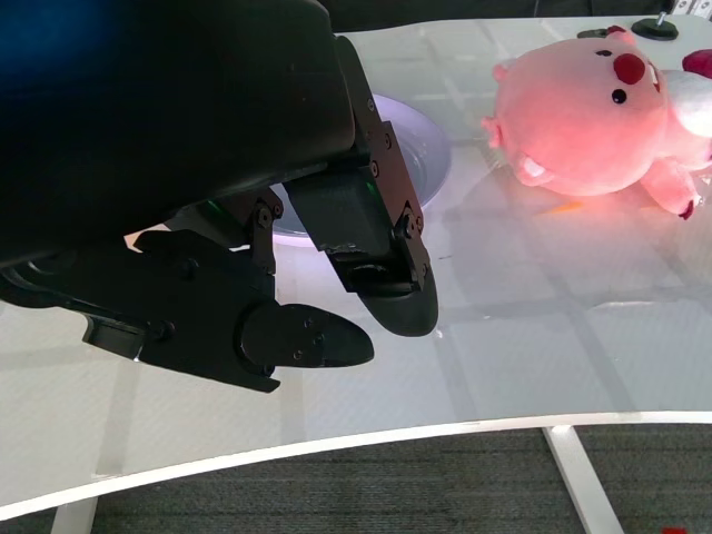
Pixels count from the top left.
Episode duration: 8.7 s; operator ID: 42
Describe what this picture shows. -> A black robotic gripper hangs over a white table that holds a pink plush toy and a pale round dish partly hidden behind the gripper.
Point 462,412 and the doll at 590,110: which of them is farther from the lens? -> doll at 590,110
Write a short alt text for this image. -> Black robot gripper above a white table with a stuffed animal lying nearby.
Is point 179,389 in excess of 9.4 centimetres from the lens? -> Yes.
Is the distance from the camera to point 98,260 smaller than the distance from the camera to point 426,460? -> Yes.
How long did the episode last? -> The episode lasted 8.7 seconds.
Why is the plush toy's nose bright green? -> It isn't green; it's red.
